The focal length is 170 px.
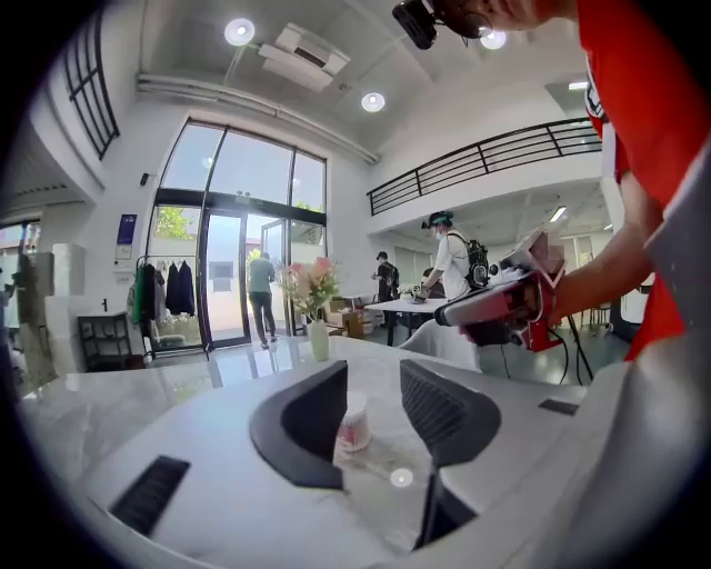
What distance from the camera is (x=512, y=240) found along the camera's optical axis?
4829 mm

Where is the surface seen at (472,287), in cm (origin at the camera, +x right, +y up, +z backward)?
(79.0, -4.0, -109.0)

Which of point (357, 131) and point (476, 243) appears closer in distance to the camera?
point (476, 243)

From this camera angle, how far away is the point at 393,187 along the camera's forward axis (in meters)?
3.668

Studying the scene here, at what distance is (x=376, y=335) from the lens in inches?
119.50

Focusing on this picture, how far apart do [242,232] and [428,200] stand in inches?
137.95

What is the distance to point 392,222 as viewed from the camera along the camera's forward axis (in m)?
3.646

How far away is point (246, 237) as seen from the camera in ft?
8.367

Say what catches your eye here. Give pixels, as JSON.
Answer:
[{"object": "container", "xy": [356, 421]}]

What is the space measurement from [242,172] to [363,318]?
3.577 m

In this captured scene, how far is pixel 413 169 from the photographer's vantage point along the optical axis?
10.509 feet

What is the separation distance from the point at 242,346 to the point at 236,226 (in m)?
2.045

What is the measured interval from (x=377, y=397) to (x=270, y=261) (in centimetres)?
304.3

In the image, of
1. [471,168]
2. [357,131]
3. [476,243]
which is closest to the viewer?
[476,243]

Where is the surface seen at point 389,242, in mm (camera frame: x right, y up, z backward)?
(746, 1107, -4663)

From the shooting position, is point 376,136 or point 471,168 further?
point 376,136

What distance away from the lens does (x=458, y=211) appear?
3.049 m

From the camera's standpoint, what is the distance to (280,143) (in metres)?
2.837
